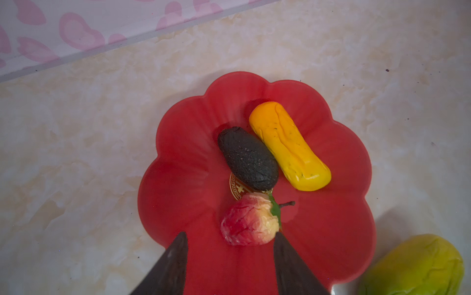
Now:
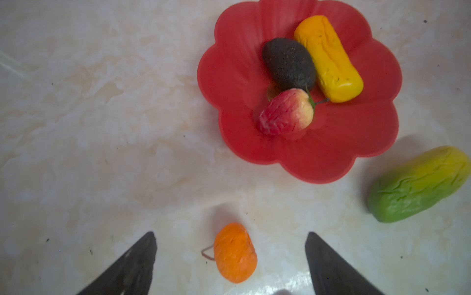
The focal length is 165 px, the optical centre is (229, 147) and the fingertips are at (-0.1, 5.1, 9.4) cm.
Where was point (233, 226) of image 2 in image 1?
out of view
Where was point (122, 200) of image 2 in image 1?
out of view
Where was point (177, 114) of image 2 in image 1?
[129, 229]
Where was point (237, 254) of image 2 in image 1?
out of view
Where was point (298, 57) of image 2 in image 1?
[253, 159]
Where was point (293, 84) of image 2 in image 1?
[253, 185]
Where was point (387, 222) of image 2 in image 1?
out of view
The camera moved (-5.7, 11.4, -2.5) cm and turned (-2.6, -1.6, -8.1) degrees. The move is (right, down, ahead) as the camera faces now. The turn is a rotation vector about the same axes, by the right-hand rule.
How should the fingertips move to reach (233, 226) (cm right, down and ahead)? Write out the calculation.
Same point in image 1: out of view, so can't triangulate
Estimated depth ≈ 18.3 cm
Right of the camera ≈ 0.4 cm
Down from the camera ≈ 8.2 cm
Offset = (right, down, depth) - fingertips = (0.4, 8.2, 18.3) - (-0.1, 5.1, 9.4) = (0.5, 3.1, 8.9) cm
Between the fingers? no
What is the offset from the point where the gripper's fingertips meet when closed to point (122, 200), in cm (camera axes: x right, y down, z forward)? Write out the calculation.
Same point in image 1: out of view, so can't triangulate
Estimated depth ≈ 21.3 cm
Right of the camera ≈ -13.9 cm
Down from the camera ≈ 6.4 cm
Offset = (right, down, depth) - fingertips = (-13.9, 6.4, 21.3) - (-0.1, 5.1, 9.4) = (-13.8, 1.3, 11.9) cm
Between the fingers? no
